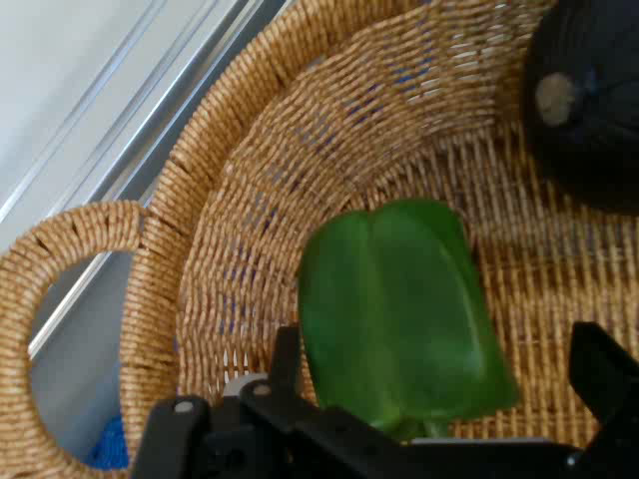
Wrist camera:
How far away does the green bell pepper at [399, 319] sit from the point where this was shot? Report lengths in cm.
~18.5 cm
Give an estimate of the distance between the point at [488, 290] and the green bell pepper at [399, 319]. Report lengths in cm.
~6.9 cm
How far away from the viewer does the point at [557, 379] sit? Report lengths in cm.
~22.6 cm
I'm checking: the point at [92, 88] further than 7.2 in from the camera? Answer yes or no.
Yes
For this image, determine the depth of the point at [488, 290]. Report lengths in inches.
~9.4 in
